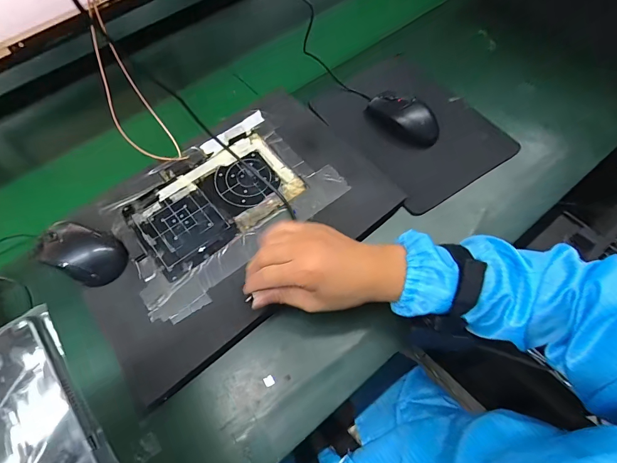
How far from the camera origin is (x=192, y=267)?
415mm

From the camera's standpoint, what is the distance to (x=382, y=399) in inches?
22.34

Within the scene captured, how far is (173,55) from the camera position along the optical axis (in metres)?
0.719

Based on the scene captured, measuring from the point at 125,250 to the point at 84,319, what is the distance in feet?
0.312

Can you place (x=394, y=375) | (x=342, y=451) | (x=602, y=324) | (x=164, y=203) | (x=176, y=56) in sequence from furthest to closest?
(x=176, y=56)
(x=394, y=375)
(x=342, y=451)
(x=164, y=203)
(x=602, y=324)

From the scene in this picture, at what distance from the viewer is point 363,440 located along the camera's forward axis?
50.8cm

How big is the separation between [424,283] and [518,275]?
0.090 metres

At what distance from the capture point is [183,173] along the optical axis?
0.471 m

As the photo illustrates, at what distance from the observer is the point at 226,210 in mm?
450

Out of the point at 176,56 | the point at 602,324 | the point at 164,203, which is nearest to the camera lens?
the point at 602,324

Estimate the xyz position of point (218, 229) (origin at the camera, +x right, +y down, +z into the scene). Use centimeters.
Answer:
(-11.4, -0.3, 43.9)

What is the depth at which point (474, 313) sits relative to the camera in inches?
14.78

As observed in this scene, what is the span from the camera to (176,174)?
0.470m

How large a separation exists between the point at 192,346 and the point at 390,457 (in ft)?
0.849

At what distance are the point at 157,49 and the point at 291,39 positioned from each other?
0.325 m

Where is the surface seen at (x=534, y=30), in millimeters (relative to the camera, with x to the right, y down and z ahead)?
(410, -367, 684)

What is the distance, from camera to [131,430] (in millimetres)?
356

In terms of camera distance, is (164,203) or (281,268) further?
(164,203)

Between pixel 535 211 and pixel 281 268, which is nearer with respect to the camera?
pixel 281 268

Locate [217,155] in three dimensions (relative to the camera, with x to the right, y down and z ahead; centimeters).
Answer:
(-12.8, -10.5, 48.6)

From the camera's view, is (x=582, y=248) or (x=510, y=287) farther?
(x=582, y=248)

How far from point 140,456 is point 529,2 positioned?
36.33 inches
